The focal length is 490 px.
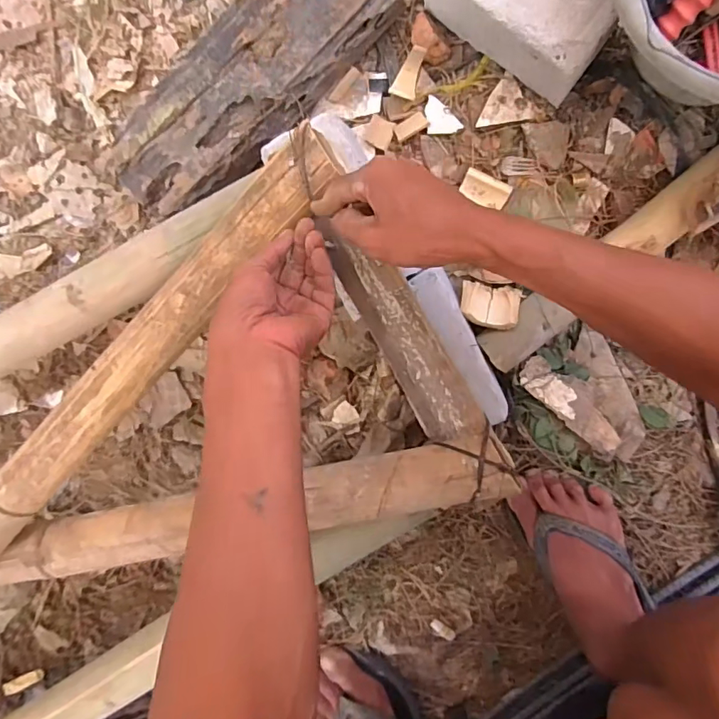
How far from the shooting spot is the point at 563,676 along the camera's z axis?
23.87 inches

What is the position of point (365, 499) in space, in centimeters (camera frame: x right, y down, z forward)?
(1.3, 12.8, 49.1)

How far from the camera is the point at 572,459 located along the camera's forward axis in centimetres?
57.0

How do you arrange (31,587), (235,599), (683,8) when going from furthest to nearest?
(31,587) → (683,8) → (235,599)

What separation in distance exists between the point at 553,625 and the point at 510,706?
113 mm

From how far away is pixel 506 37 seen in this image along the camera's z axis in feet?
1.469

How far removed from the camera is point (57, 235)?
683mm

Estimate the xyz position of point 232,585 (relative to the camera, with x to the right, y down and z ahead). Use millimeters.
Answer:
(-67, 128, 323)

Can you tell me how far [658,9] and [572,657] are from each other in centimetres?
72.8

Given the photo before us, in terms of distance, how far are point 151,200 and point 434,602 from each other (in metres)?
0.591

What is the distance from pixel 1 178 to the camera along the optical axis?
27.00 inches

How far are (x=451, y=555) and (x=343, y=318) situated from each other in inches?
12.40

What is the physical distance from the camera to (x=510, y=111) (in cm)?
52.5

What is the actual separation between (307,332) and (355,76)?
34.8 cm

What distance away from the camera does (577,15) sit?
0.407 metres

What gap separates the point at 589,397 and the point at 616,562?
0.583 feet

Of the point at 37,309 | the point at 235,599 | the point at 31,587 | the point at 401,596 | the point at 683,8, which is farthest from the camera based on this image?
the point at 31,587

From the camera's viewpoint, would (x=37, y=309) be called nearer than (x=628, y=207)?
No

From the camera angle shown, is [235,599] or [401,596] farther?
[401,596]

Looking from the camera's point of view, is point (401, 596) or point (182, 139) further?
point (401, 596)

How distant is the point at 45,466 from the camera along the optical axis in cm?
54.9

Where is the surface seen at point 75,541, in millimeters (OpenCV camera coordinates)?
(-274, 175, 581)

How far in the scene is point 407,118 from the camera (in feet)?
1.834
